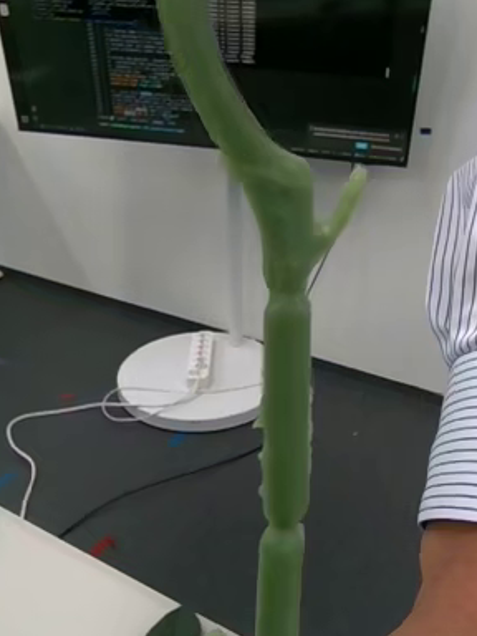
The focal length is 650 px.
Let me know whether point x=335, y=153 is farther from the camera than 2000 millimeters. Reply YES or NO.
NO.
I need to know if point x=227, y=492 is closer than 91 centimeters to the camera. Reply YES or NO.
NO.
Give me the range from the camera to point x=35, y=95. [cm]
Around 184.6 centimeters.
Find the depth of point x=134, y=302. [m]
Around 2.619 meters.
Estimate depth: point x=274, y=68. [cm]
Around 164.2 centimeters.
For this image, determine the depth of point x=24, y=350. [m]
Around 2.365 meters.
